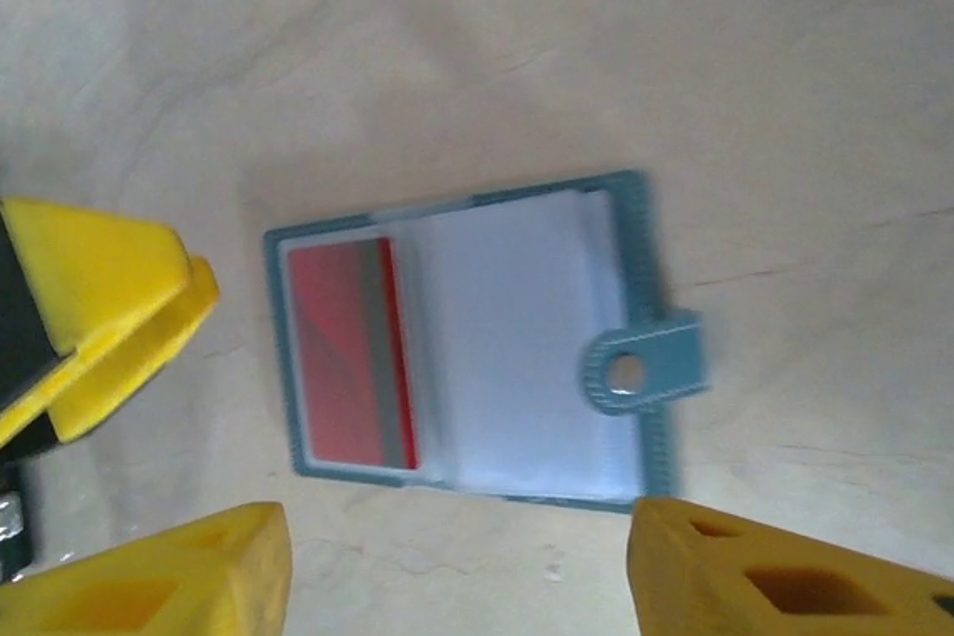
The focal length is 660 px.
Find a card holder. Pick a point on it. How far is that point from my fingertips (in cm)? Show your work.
Where the fingertips would meet: pixel (457, 536), depth ~ 9.3 cm
Card holder: pixel (485, 344), depth ~ 21.6 cm
Forward = object depth - fingertip depth = 21.6 - 9.3 = 12.3 cm
Right of the fingertips ~ 1.1 cm
Down from the fingertips ~ -1.7 cm
Total distance = sqrt(forward**2 + right**2 + down**2) = sqrt(12.3**2 + 1.1**2 + (-1.7)**2) = 12.5 cm
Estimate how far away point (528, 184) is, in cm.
21.2
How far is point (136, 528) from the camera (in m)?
0.363
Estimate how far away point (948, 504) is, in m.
0.161
